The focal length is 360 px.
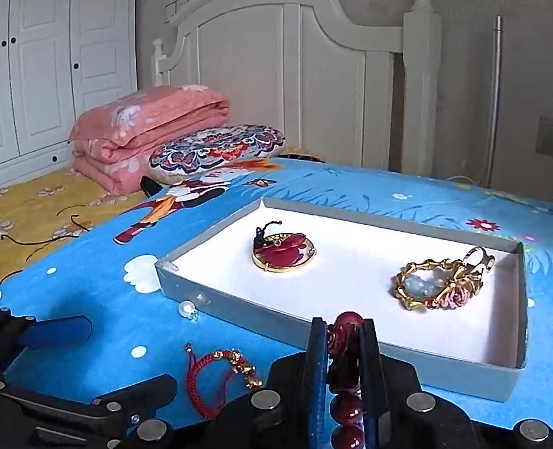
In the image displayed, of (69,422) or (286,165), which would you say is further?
(286,165)

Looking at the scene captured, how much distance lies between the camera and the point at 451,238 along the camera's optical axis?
32.9 centimetres

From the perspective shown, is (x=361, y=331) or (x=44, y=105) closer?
(x=361, y=331)

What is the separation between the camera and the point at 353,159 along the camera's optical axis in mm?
1044

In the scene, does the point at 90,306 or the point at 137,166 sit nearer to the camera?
the point at 90,306

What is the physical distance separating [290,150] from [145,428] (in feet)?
3.707

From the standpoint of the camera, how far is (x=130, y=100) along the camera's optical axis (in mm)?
1309

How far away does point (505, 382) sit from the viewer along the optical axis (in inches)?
6.64

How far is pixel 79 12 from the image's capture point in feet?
5.741

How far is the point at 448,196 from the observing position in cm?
48.0

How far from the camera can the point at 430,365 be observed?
193 mm

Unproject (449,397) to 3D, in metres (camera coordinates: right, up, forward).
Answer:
(0.105, -0.109, 0.190)

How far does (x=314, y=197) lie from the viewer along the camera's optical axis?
0.517 m

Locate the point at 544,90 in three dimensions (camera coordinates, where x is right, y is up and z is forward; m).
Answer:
(0.582, 0.317, 0.615)

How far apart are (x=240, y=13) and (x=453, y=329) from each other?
52.35 inches

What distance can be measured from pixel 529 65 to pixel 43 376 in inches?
38.46

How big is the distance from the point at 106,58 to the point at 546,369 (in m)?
2.517
